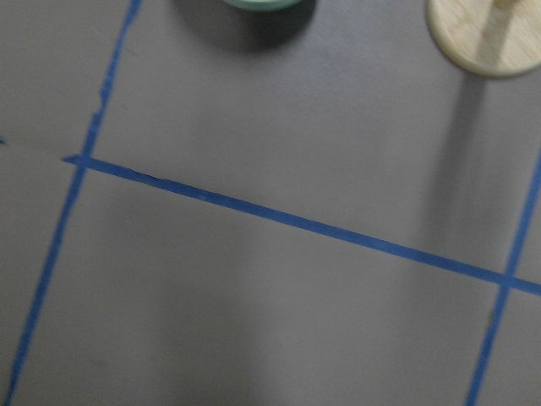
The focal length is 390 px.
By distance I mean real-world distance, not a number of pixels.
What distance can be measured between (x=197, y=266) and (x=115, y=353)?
0.109 metres

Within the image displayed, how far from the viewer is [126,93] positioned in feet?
1.177

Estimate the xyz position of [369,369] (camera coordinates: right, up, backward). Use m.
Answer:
(0.091, -0.155, -0.363)

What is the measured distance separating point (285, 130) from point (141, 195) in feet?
0.477

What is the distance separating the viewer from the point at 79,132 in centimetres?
35.7

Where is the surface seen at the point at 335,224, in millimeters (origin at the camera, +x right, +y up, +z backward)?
(59, -21, -362)

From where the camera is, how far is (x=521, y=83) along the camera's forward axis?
1.202ft

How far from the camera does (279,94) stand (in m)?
0.363

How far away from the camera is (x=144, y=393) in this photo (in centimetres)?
36.0

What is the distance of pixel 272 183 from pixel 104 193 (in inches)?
6.08

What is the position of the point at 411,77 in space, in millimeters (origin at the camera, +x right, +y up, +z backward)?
(130, 116, -365)

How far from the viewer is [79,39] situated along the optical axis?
0.359 meters

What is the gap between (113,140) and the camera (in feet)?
1.175

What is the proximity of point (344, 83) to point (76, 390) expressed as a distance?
375mm

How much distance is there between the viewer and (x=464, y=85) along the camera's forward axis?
0.365m

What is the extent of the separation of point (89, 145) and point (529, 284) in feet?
1.404

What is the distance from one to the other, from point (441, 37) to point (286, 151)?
0.179 metres

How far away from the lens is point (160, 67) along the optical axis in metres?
0.360
